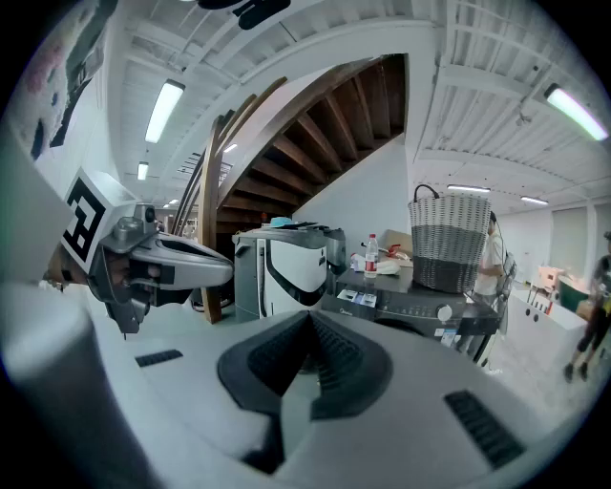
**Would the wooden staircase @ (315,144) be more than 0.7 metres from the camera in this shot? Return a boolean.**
true

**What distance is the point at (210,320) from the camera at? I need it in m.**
1.31

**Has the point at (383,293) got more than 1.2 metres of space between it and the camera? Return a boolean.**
false

